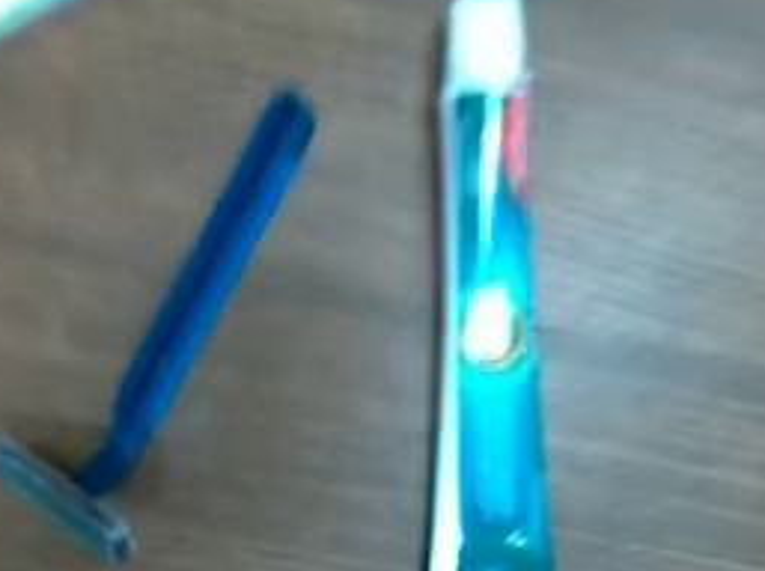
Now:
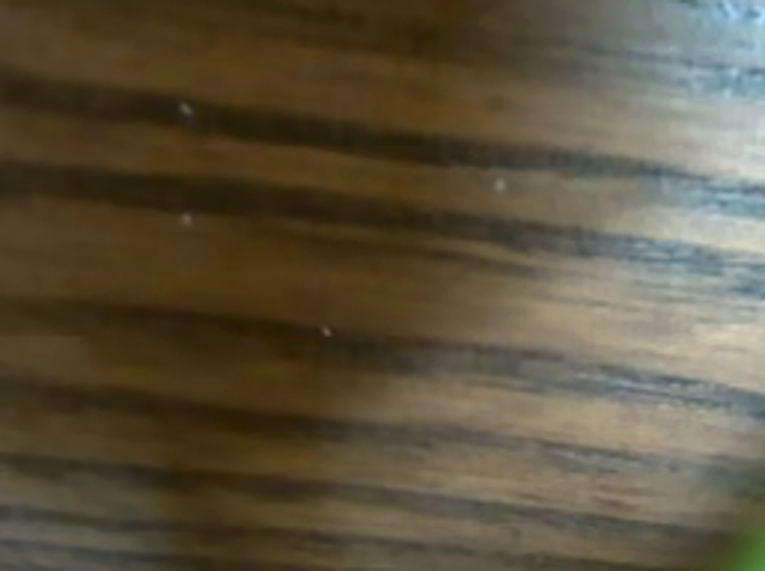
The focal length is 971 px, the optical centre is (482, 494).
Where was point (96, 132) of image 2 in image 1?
out of view
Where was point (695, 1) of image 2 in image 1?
out of view
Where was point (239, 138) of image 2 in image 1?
out of view
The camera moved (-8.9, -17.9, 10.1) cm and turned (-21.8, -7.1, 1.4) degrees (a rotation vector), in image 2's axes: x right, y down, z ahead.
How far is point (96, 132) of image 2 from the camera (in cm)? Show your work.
In image 1: out of view, so can't triangulate
Estimated depth ≈ 6.5 cm
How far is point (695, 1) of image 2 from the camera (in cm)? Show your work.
In image 1: out of view, so can't triangulate
Estimated depth ≈ 6.1 cm
